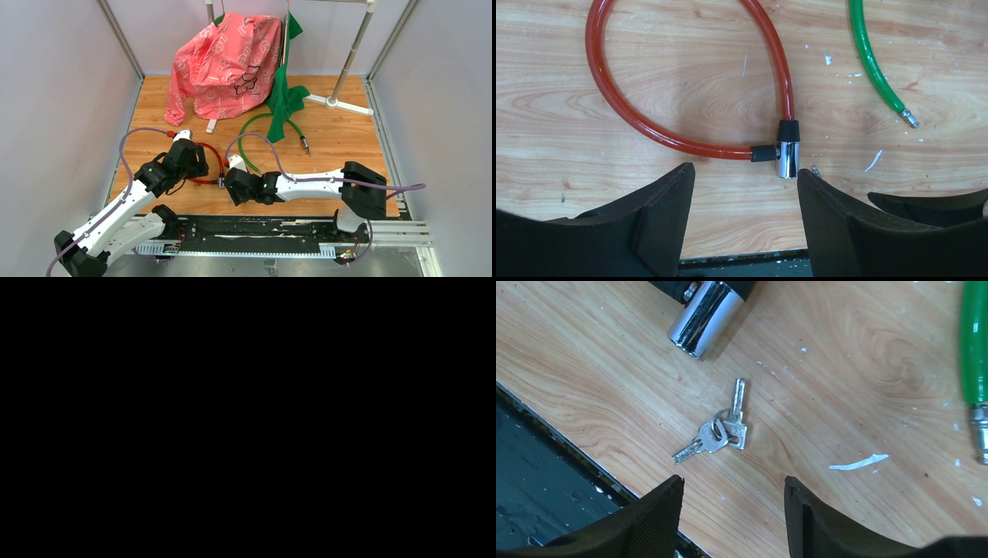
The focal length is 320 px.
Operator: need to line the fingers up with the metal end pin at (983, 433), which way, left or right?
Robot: right
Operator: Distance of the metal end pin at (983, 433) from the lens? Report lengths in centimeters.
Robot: 17 centimetres
